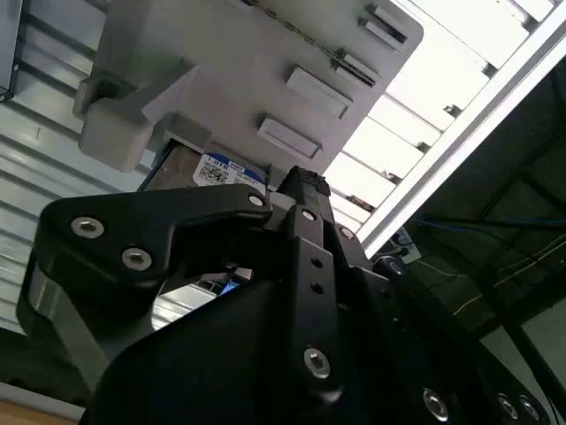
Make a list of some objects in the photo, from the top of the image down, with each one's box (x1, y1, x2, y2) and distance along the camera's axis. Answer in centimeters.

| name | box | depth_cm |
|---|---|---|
| metal chain | [247, 0, 351, 68] | 26.1 |
| white power socket | [392, 227, 422, 264] | 134.6 |

